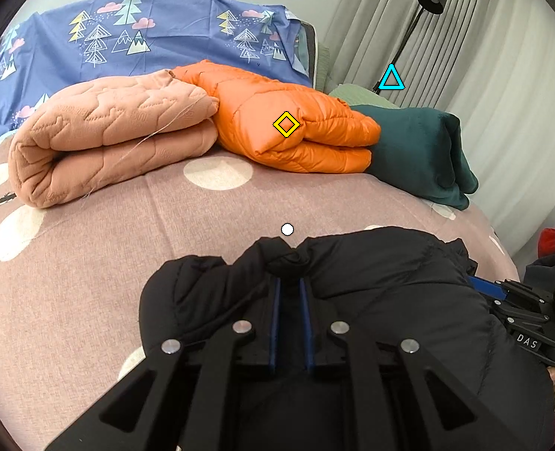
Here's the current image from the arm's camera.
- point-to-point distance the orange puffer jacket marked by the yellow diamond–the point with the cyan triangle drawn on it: 113 centimetres
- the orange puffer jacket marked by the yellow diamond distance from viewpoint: 19 centimetres
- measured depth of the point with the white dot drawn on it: 17 centimetres
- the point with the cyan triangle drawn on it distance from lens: 89 centimetres
